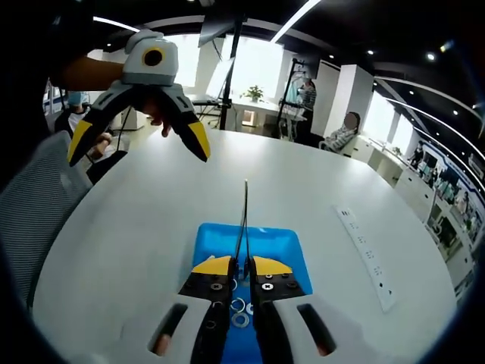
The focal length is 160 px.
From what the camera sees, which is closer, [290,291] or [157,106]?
[290,291]

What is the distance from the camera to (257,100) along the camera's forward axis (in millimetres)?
2713

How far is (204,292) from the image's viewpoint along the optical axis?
0.207 ft

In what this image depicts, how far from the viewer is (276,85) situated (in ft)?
10.826

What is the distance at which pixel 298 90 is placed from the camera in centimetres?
155.0

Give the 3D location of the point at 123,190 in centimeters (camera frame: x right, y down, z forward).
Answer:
(-24.9, 0.9, 26.4)

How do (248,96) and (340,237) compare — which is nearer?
(340,237)

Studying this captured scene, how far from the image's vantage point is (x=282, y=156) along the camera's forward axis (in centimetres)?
54.4

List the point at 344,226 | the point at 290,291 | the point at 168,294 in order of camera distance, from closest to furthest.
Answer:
the point at 290,291, the point at 168,294, the point at 344,226

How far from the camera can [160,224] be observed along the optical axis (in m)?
0.224

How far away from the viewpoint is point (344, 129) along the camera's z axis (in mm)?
1621

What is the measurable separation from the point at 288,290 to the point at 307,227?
0.236 metres

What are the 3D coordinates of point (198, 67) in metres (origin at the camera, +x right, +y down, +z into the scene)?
(-1.089, -2.904, 3.031)

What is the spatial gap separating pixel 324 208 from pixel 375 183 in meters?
0.478

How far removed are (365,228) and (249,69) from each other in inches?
155.94

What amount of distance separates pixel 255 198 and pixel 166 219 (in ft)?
0.583

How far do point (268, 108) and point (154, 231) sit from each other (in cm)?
212.0

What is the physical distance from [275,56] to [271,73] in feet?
1.689

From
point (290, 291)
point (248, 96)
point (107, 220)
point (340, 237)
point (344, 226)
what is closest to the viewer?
point (290, 291)

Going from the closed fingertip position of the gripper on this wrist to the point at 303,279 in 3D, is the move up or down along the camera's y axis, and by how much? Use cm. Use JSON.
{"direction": "down", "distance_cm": 4.0}

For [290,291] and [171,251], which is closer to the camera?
[290,291]

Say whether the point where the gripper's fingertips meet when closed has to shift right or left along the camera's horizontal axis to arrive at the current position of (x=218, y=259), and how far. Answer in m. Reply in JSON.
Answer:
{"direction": "left", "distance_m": 0.021}

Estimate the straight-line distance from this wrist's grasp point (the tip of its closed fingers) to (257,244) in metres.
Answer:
0.079

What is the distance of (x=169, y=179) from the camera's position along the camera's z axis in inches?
12.74

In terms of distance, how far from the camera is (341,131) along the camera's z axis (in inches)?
65.25

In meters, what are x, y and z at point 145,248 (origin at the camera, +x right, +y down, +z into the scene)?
(-0.137, 0.088, 0.183)

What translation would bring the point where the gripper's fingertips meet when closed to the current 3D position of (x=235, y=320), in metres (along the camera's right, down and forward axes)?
(-0.013, 0.085, 0.005)
